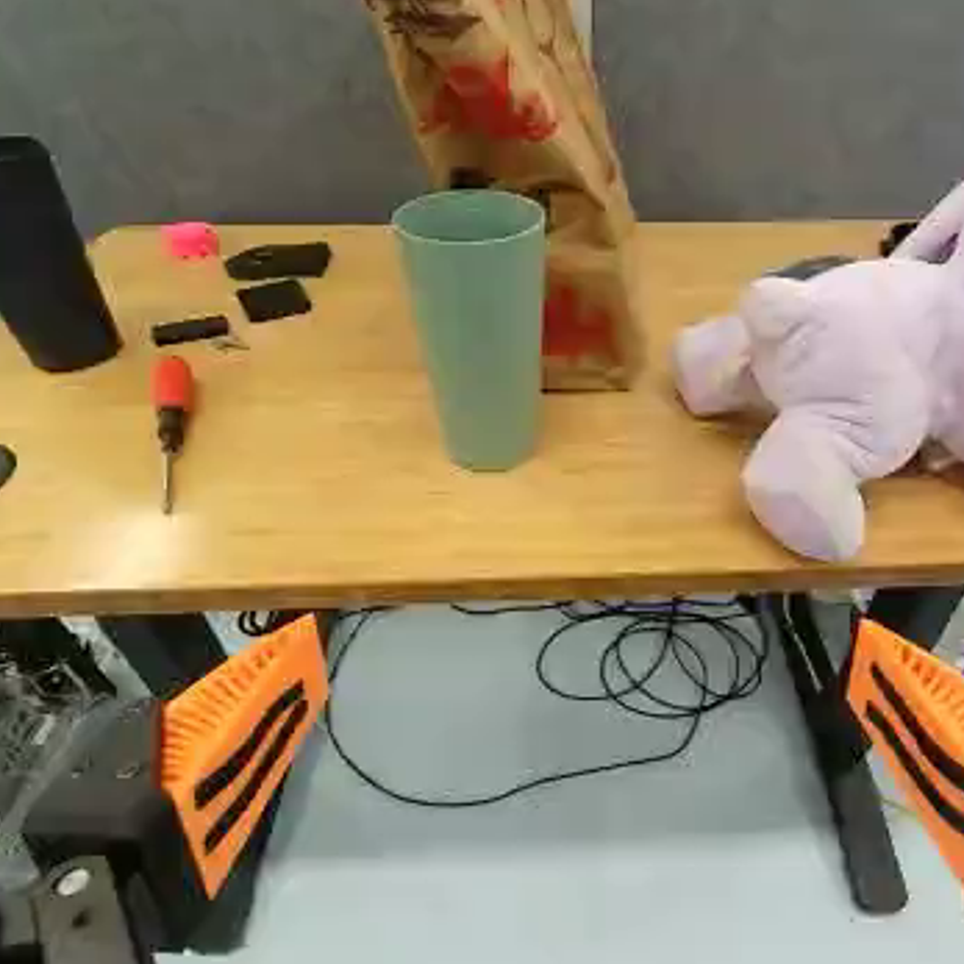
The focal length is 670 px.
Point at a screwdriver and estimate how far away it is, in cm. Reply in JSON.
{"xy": [173, 398], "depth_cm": 49.6}
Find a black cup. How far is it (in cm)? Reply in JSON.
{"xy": [23, 254], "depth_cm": 50.1}
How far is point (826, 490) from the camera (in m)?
0.376
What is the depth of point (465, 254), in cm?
35.9
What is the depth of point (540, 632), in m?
1.212
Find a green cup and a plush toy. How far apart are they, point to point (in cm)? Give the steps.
Green cup: pixel (473, 340), depth ≈ 39.4 cm
Plush toy: pixel (937, 370), depth ≈ 40.8 cm
Gap across the image ≈ 28.4 cm
Depth gap = 40.8 - 39.4 = 1.4 cm
Distance = √(gap across the image² + depth gap²) = √(28.4² + 1.4²) = 28.4 cm
